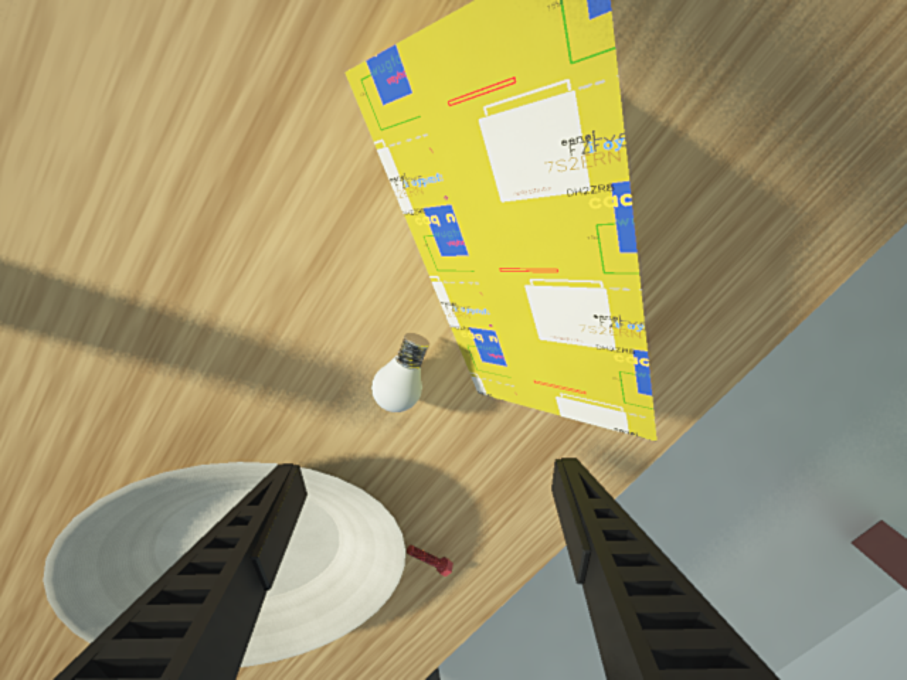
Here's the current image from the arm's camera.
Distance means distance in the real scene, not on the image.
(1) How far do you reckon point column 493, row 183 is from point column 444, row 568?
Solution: 240 millimeters
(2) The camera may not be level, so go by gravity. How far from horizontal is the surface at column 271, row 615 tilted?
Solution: 27°
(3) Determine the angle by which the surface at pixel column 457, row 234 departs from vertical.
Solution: 38°
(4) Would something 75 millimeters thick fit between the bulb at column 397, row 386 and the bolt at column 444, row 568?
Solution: yes
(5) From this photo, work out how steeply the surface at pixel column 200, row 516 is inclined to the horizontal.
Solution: 0°
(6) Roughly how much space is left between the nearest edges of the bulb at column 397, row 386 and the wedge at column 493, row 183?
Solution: 14 millimeters
